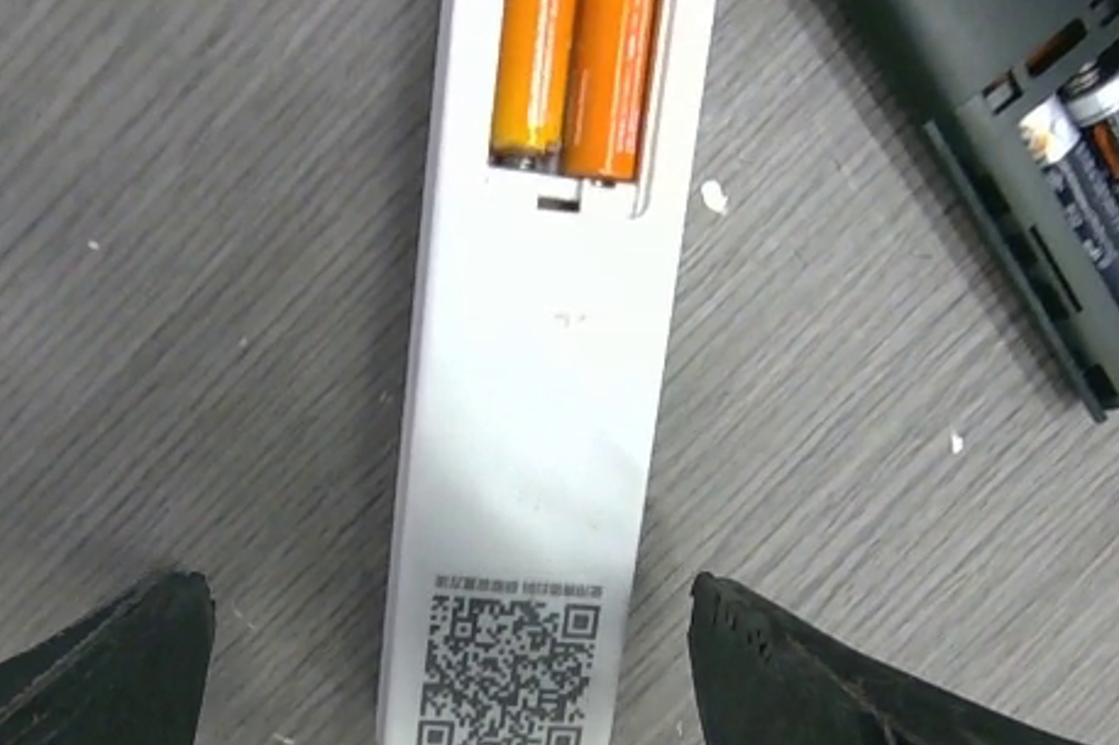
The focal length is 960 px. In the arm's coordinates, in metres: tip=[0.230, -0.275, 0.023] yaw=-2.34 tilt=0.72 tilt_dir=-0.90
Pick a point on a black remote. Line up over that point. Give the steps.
Black remote: pixel (1007, 37)
Going straight down, the gripper lands at: (449, 599)
Gap right in the image: about 0.082 m
Gap up in the image: about 0.084 m
Image right, in the arm's axes = (cos(yaw), sin(yaw)) = (cos(-2.34), sin(-2.34)) = (-0.696, -0.718)
Image up, in the arm's axes = (-sin(yaw), cos(yaw)) = (0.718, -0.696)
Move = gap right * image right + gap up * image up = 0.082 * (-0.696, -0.718) + 0.084 * (0.718, -0.696) = (0.003, -0.117) m
New position = tip + move = (0.230, -0.275) + (0.003, -0.117) = (0.233, -0.392) m
Length of the move = sqrt(0.003^2 + (-0.117)^2) = 0.117 m
Lined up before the move (within 0.02 m)? 0.117 >= 0.02, so no
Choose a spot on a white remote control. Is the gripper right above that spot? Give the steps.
White remote control: pixel (531, 404)
Going straight down, the gripper lands at: (449, 599)
Gap right in the image: about 0.010 m
Gap up in the image: about 0.031 m
Image right, in the arm's axes = (cos(yaw), sin(yaw)) = (cos(-2.34), sin(-2.34)) = (-0.696, -0.718)
Image up, in the arm's axes = (-sin(yaw), cos(yaw)) = (0.718, -0.696)
Move = gap right * image right + gap up * image up = 0.010 * (-0.696, -0.718) + 0.031 * (0.718, -0.696) = (0.015, -0.029) m
New position = tip + move = (0.230, -0.275) + (0.015, -0.029) = (0.245, -0.304) m
Length of the move = sqrt(0.015^2 + (-0.029)^2) = 0.033 m
Lined up (within 0.02 m)? 0.033 >= 0.02, so no
